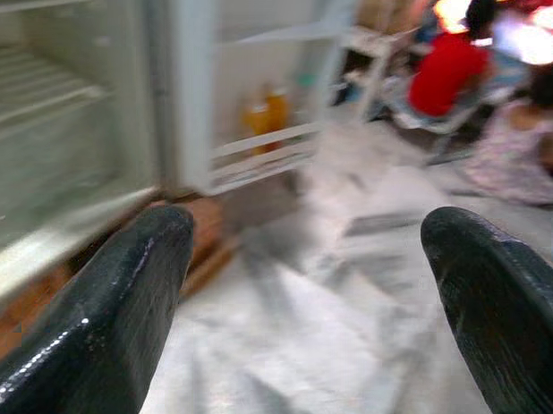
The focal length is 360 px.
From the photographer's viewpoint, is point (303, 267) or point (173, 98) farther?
point (303, 267)

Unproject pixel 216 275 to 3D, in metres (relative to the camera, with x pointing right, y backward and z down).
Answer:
(-0.167, -1.020, 0.193)

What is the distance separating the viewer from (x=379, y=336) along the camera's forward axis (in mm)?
979

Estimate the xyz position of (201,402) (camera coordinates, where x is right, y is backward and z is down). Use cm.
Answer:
(-16.6, -81.1, 43.5)

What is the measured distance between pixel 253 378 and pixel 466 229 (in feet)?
2.88

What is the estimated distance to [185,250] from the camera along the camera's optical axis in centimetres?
9.8

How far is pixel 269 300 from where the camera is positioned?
1.00 m

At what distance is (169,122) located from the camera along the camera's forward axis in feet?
2.45

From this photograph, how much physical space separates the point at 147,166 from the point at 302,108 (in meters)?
0.44

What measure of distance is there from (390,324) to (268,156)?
1.876 feet

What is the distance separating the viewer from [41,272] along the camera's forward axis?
2.204 feet

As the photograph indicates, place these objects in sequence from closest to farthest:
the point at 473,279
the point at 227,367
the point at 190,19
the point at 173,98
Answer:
1. the point at 473,279
2. the point at 190,19
3. the point at 173,98
4. the point at 227,367

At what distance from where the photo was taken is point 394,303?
3.484 feet

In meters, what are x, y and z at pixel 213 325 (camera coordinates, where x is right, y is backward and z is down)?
(-0.161, -0.931, 0.301)

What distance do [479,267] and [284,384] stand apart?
884 millimetres

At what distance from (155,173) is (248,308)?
0.44 m

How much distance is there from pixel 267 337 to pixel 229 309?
125mm

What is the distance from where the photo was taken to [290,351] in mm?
913

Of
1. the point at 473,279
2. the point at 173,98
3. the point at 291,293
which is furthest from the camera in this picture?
the point at 291,293

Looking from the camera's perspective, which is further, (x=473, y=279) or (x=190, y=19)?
(x=190, y=19)

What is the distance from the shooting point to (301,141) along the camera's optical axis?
98.1cm

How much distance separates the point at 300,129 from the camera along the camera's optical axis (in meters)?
0.95
